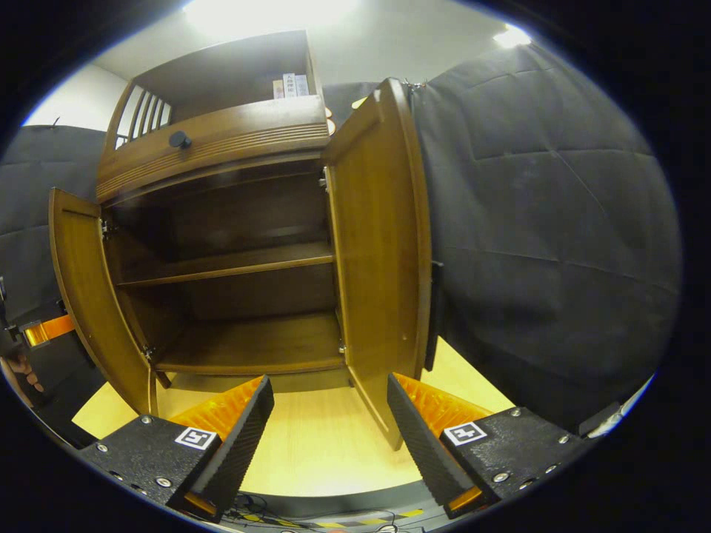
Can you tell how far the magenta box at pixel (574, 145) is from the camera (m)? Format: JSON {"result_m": null}
